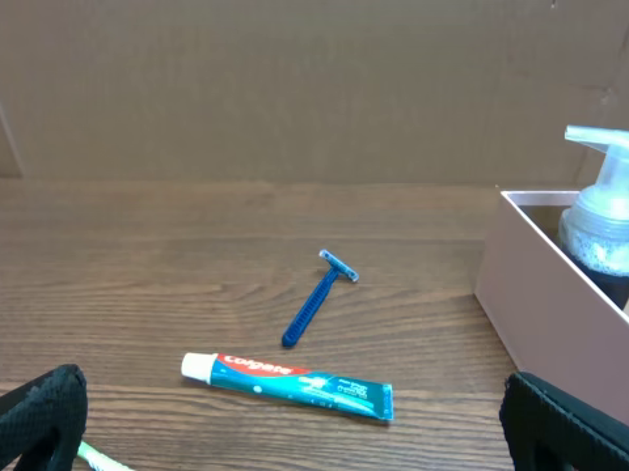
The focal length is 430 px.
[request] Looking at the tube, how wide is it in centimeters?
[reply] 2.1
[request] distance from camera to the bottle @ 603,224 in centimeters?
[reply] 26.2
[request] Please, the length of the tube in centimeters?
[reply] 14.2
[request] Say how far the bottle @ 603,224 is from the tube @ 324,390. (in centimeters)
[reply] 20.4
